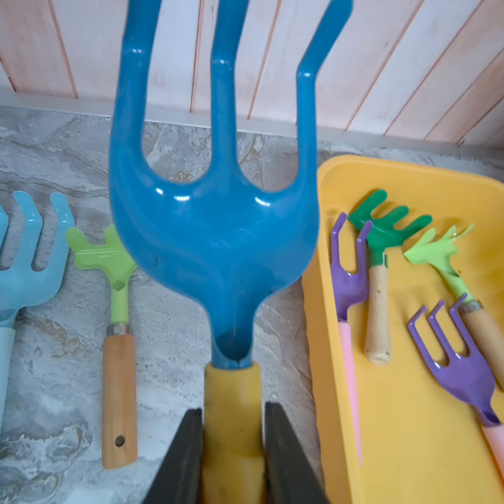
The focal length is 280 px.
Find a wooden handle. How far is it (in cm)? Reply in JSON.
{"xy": [118, 345], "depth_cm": 20.7}
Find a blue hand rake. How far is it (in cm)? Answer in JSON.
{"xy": [17, 287], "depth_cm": 22.0}
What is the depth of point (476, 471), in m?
0.234
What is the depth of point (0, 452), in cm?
18.8
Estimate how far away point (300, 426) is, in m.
0.227
